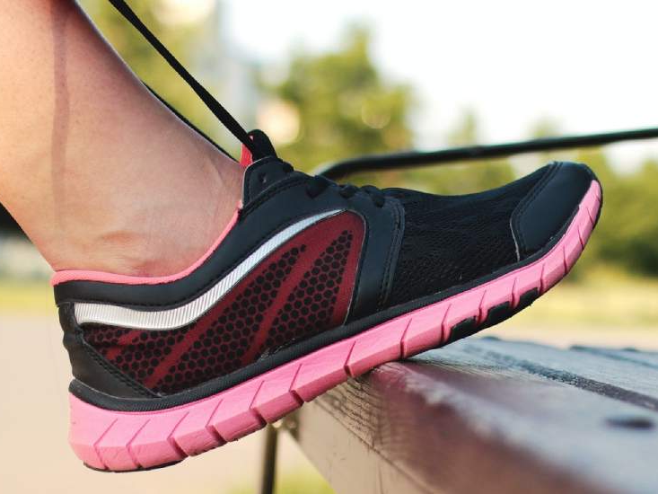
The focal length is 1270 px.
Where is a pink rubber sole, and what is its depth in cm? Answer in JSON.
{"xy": [307, 373], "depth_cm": 58.6}
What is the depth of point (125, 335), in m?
0.59
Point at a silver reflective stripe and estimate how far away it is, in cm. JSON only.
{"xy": [196, 303], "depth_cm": 59.0}
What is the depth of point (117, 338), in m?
0.59
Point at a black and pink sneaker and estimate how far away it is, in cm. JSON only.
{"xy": [302, 303], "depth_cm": 59.9}
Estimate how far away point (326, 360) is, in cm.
59.0
